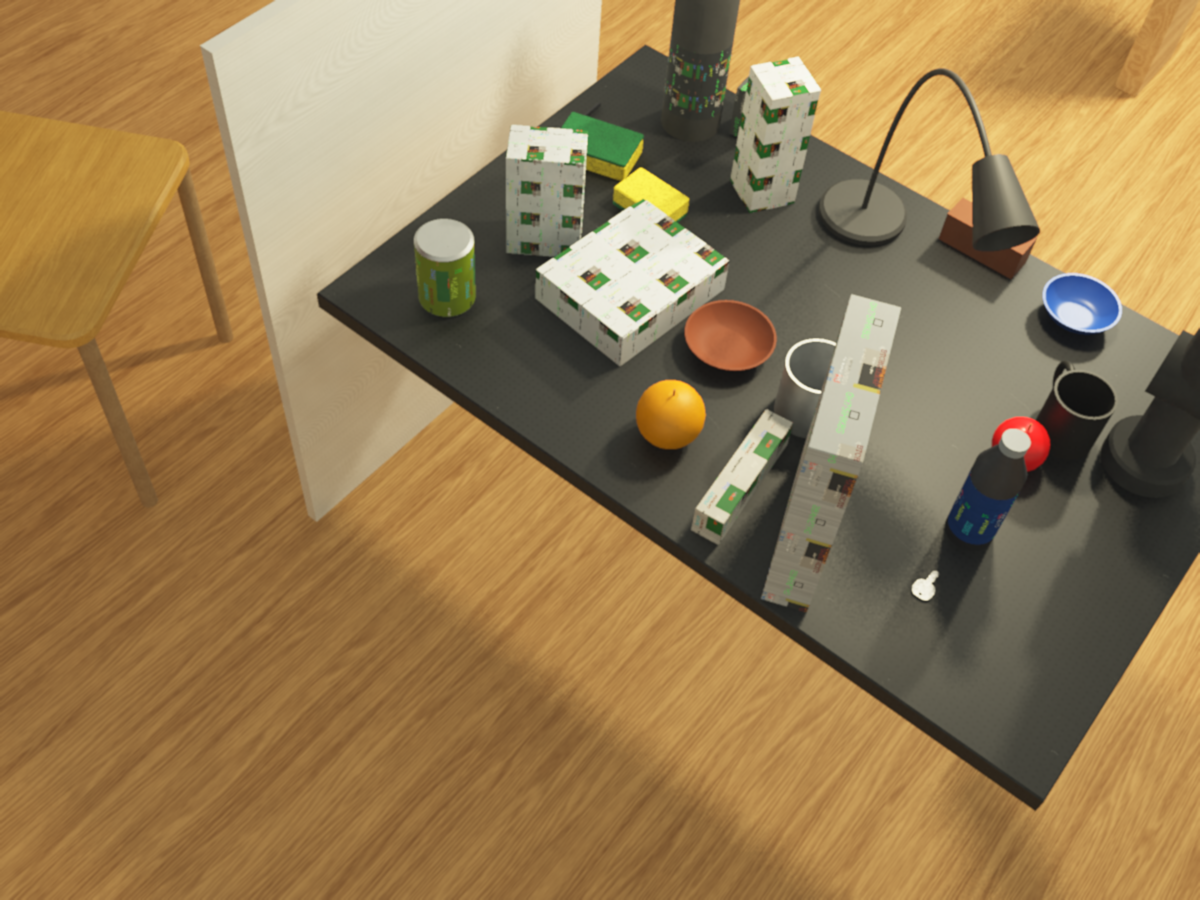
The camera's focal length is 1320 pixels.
Q: Is it more than 1 meter from the camera to the bowl at (730,335)?
A: yes
Q: What depth does the camera see the box at (774,133) at?
A: Maybe 1.74 meters.
Q: Which has the larger distance to the camera, the surface at (661,38) or the surface at (279,872)?
A: The farther one is the surface at (661,38).
Q: distance camera the can at (445,267)
A: The depth is 1.62 meters.
Q: The surface at (779,193) — depth?
A: Looks like 1.83 meters.
Q: Is it the surface at (721,16) or the surface at (773,48) that's farther from the camera?
A: It would be the surface at (773,48).
Q: What depth does the camera see the surface at (660,270) at?
A: Close to 1.70 meters.
Q: What distance is the surface at (590,113) from the camera at?
A: I'd say 1.95 meters.
